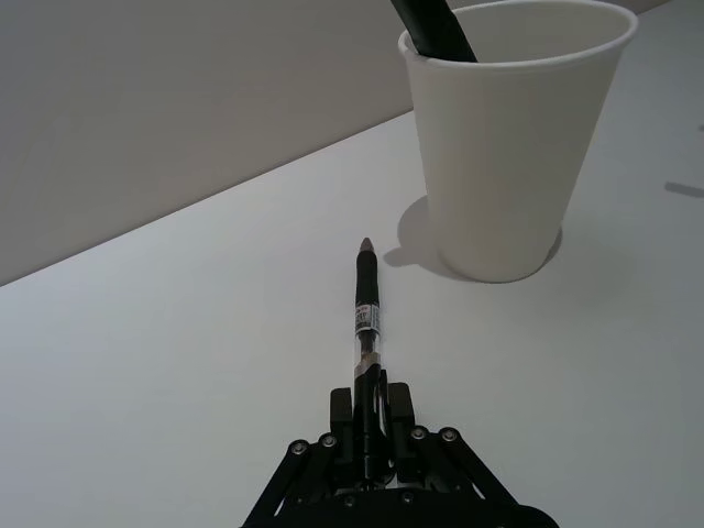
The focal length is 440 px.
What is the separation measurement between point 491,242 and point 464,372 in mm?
65

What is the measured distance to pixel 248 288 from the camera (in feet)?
0.833

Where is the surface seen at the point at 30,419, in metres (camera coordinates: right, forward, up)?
(-0.151, 0.200, -0.076)

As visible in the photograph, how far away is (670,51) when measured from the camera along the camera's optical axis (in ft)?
1.407

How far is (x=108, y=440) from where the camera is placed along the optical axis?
19.2 centimetres

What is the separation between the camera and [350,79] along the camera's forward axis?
1.158 feet

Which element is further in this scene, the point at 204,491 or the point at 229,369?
the point at 229,369

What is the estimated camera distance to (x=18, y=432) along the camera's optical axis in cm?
19.6

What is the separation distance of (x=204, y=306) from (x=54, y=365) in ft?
0.256

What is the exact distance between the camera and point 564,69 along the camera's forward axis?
145 mm

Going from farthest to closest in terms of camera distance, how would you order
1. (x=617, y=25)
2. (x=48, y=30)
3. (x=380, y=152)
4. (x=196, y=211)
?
(x=380, y=152) → (x=196, y=211) → (x=48, y=30) → (x=617, y=25)

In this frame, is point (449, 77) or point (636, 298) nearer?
point (449, 77)

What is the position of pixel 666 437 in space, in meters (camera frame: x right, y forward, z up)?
(0.127, 0.175, -0.073)

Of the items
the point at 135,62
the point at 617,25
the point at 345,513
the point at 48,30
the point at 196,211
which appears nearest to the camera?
the point at 345,513

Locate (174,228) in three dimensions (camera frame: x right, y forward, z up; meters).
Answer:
(-0.125, 0.300, 0.020)

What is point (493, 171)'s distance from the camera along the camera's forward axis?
0.603 feet

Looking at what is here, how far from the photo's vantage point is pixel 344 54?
33.9cm

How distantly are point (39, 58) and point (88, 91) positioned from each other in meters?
0.027

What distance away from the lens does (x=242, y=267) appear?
267 millimetres

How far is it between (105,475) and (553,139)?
0.230 meters

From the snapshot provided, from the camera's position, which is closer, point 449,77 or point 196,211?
point 449,77

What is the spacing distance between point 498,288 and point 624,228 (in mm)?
96

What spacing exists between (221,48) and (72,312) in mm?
191
